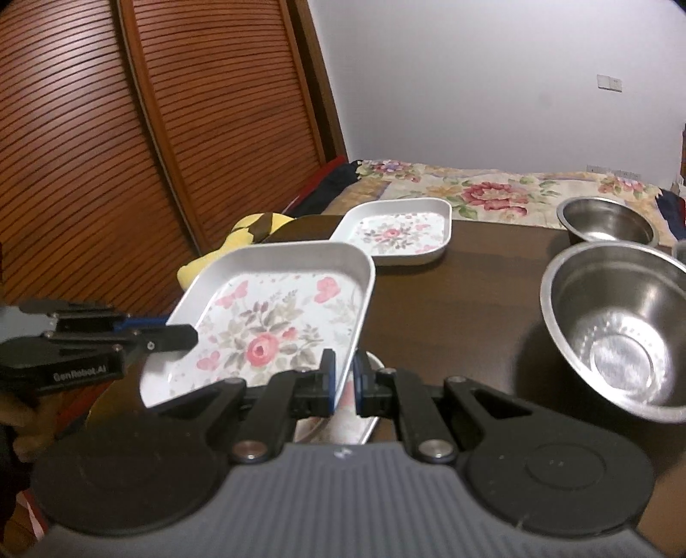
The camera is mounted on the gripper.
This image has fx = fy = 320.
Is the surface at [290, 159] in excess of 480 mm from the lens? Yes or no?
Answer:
Yes
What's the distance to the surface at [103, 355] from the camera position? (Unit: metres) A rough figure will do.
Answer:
Approx. 0.14 m
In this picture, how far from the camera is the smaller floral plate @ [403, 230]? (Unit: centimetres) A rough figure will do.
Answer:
Approx. 42 cm
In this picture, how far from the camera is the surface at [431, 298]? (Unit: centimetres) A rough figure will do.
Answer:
Approx. 30 cm
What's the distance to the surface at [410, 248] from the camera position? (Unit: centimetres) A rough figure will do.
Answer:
Approx. 38 cm
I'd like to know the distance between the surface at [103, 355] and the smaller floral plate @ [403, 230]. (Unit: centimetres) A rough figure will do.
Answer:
Approx. 37 cm
